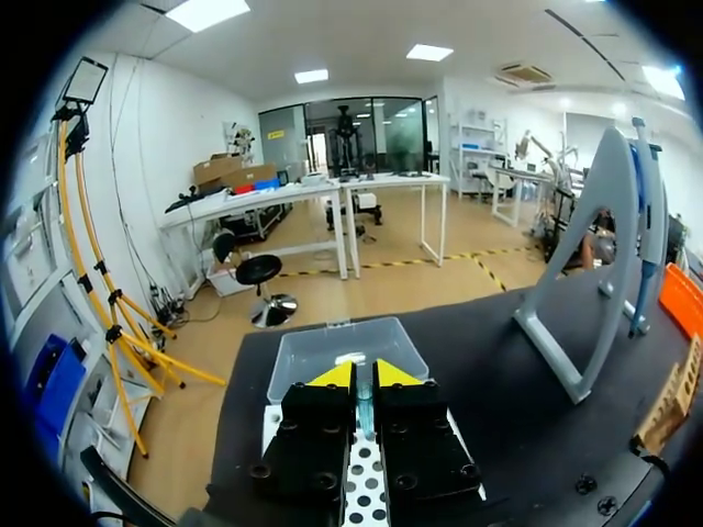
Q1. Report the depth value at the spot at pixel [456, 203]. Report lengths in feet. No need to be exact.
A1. 12 ft

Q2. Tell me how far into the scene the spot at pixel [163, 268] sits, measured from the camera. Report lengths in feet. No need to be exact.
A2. 5 ft

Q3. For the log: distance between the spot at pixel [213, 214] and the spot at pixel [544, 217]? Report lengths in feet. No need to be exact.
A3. 12 ft

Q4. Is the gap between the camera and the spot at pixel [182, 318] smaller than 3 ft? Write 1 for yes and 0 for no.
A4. 0

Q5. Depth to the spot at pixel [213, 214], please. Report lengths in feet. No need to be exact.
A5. 5 ft

